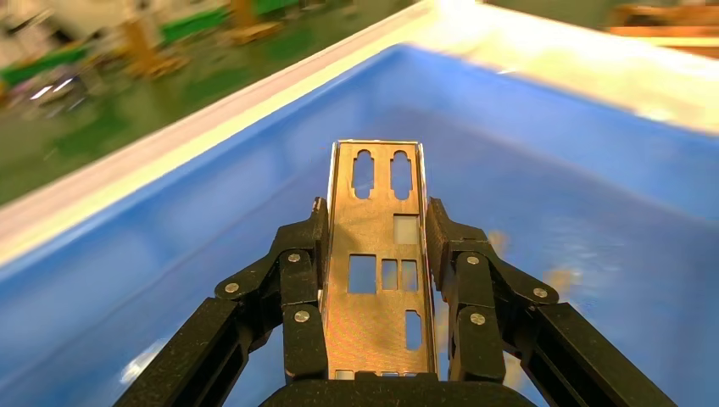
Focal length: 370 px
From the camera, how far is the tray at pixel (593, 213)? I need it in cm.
32.0 centimetres
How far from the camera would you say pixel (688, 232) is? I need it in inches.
11.5 inches
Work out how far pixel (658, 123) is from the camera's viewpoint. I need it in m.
0.303 metres
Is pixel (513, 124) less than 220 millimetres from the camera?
nope
